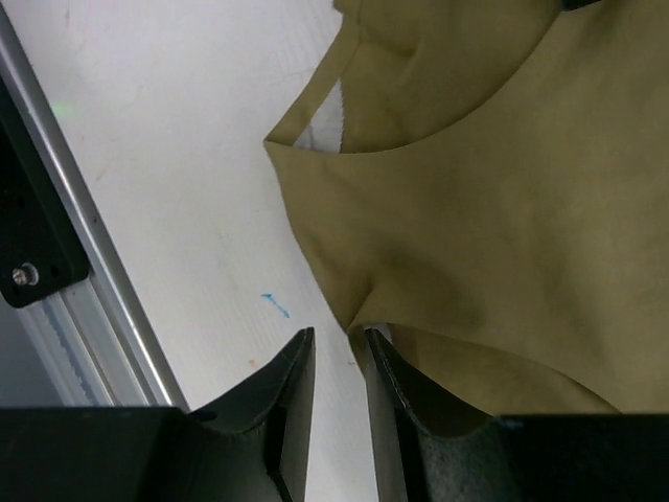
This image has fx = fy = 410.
camera to the underwear at (x=501, y=209) distance pls
[millimetres] A rough figure will do.
Answer: 143mm
camera to point (x=232, y=252) distance pls
[millimetres] A rough figure will do.
Answer: 192mm
camera to point (x=496, y=379) distance pls
[millimetres] A rough figure will do.
Answer: 159mm
camera to point (x=591, y=90) distance pls
[millimetres] A rough figure will do.
Answer: 125mm
camera to point (x=321, y=350) distance pls
[millimetres] A rough figure will do.
Answer: 188mm
camera to point (x=44, y=272) distance pls
[millimetres] A rough figure will do.
Answer: 225mm
Find which of point (x=436, y=53) and point (x=259, y=66) lies farther from the camera.
Answer: Point (x=259, y=66)
